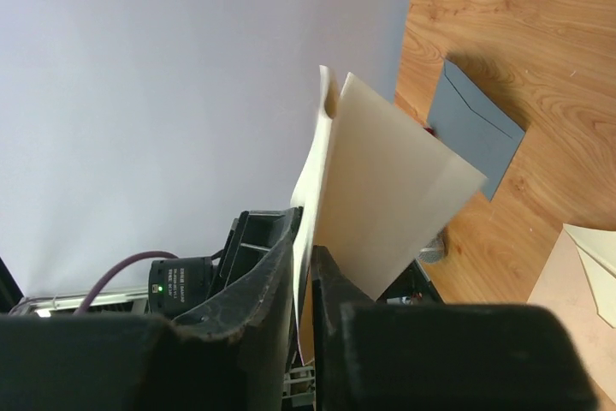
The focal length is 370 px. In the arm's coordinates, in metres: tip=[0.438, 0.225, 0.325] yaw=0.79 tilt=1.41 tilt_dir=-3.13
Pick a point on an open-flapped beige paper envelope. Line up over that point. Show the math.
Open-flapped beige paper envelope: pixel (613, 297)
Where the gripper would land: (411, 241)
Error right in the picture ≈ -0.115 m (measured in the arm's xy plane; from this camera angle, the point appears right of the landing spot)
Error up in the picture ≈ -0.093 m
Picture right, in the arm's axes = (cos(yaw), sin(yaw)) = (cos(0.79), sin(0.79)) = (0.704, 0.710)
Picture up, in the arm's axes = (-sin(yaw), cos(yaw)) = (-0.710, 0.704)
Move = error right × picture right + error up × picture up = -0.115 × (0.704, 0.710) + (-0.093) × (-0.710, 0.704) = (-0.015, -0.147) m
Goal = tip + move = (0.438, 0.225) + (-0.015, -0.147) = (0.423, 0.078) m
Length of the move = √((-0.015)² + (-0.147)²) = 0.148 m
Lined up before the move (within 0.02 m)? 0.148 ≥ 0.02, so no
